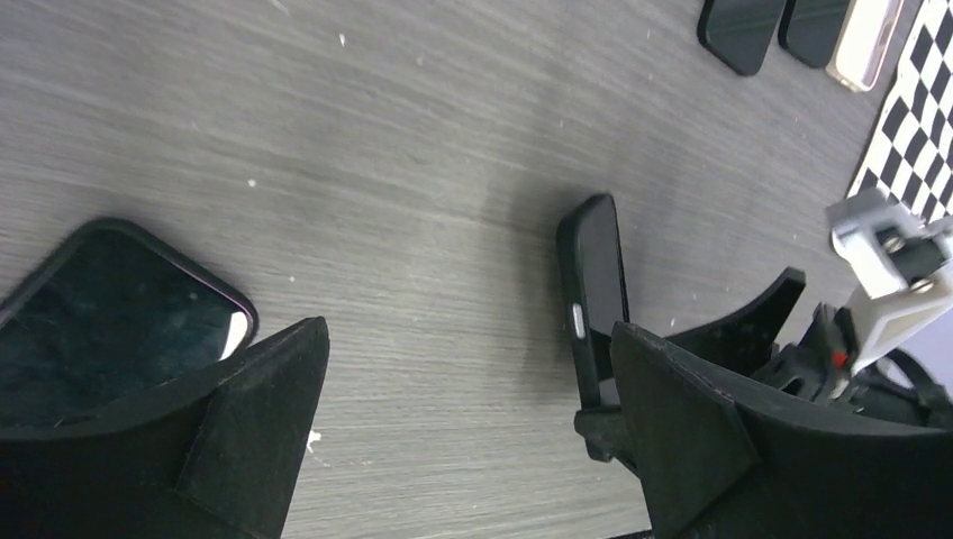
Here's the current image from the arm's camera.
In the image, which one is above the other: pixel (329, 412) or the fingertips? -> The fingertips
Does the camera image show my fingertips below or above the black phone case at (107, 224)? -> Below
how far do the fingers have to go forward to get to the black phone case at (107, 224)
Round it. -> 0.04 meters
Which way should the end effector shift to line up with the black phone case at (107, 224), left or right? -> Left
